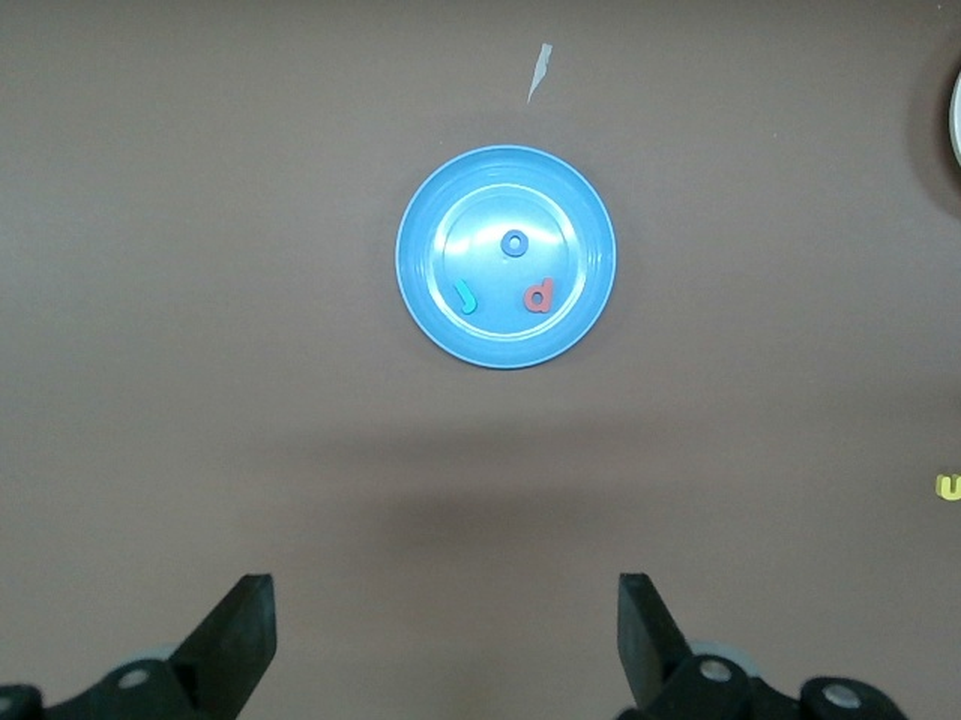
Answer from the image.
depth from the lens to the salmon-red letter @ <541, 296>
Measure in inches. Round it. 21 in.
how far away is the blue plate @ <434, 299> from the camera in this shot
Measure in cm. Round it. 54 cm.
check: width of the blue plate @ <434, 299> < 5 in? No.
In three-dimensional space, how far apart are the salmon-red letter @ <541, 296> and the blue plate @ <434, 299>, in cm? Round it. 10 cm.
